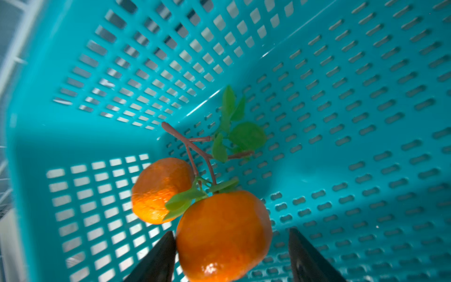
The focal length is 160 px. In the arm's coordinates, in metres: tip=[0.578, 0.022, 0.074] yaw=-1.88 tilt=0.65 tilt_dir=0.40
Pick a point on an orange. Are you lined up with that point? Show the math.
Orange: pixel (224, 232)
Spot straight below the gripper: (228, 236)
Error right in the image ≈ 0.004 m
Error up in the image ≈ 0.010 m
Image right, in the arm's axes = (cos(yaw), sin(yaw)) = (cos(-1.88), sin(-1.88)) = (-0.304, -0.953)
Image up, in the arm's axes = (-sin(yaw), cos(yaw)) = (0.953, -0.304)
Move = error right · image right + error up · image up = 0.004 · (-0.304, -0.953) + 0.010 · (0.953, -0.304) = (0.008, -0.007) m
Target = tip + move = (0.578, 0.022) + (0.008, -0.007) = (0.586, 0.015) m
Length of the move = √(0.008² + (-0.007)²) = 0.011 m
Lined up (within 0.02 m)? 0.011 < 0.02, so yes
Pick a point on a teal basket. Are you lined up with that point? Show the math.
Teal basket: pixel (339, 69)
Spot straight below the gripper: (228, 236)
Error right in the image ≈ 0.062 m
Error up in the image ≈ 0.104 m
Image right, in the arm's axes = (cos(yaw), sin(yaw)) = (cos(-1.88), sin(-1.88)) = (-0.304, -0.953)
Image up, in the arm's axes = (-sin(yaw), cos(yaw)) = (0.953, -0.304)
Move = error right · image right + error up · image up = 0.062 · (-0.304, -0.953) + 0.104 · (0.953, -0.304) = (0.080, -0.091) m
Target = tip + move = (0.578, 0.022) + (0.080, -0.091) = (0.658, -0.069) m
Length of the move = √(0.080² + (-0.091)²) = 0.121 m
Lined up (within 0.02 m)? 0.121 ≥ 0.02, so no
